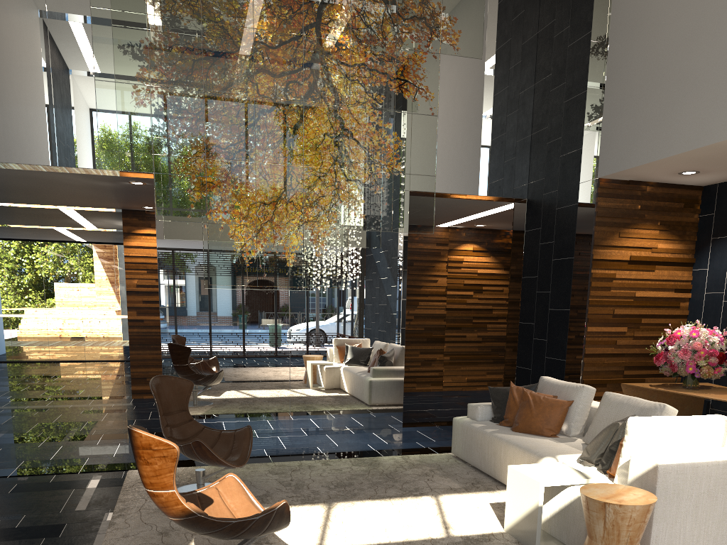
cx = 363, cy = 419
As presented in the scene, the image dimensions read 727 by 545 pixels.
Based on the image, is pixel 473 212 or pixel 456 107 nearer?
pixel 456 107

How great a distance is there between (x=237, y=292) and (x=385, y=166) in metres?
2.08

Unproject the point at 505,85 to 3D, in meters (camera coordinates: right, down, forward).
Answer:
(1.66, -3.91, 7.16)

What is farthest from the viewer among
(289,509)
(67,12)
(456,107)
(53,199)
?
(53,199)

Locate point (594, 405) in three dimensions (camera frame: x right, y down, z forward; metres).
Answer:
(1.98, -0.12, 5.23)

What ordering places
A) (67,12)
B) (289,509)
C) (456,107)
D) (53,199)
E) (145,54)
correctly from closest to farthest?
(289,509), (145,54), (67,12), (456,107), (53,199)

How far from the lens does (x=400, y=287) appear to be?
23.8 ft

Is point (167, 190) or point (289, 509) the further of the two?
point (167, 190)

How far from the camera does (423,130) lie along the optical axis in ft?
20.0

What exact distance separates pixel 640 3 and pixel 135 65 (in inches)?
179

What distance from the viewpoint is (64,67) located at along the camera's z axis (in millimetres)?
5946

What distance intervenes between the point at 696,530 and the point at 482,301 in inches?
302

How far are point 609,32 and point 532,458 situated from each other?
14.4 feet

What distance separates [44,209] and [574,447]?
8.41 meters

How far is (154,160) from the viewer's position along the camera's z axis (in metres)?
5.48

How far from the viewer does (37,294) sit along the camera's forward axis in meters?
14.3

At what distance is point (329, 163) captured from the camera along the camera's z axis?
589cm

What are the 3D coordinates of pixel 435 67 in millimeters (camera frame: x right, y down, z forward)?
(706, -3454, 5997)

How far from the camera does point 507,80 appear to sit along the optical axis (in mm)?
7155

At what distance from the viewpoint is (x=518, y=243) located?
25.3 ft

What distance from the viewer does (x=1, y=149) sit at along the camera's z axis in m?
5.93

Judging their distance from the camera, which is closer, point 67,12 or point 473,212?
point 67,12

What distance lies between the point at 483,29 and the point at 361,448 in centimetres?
436
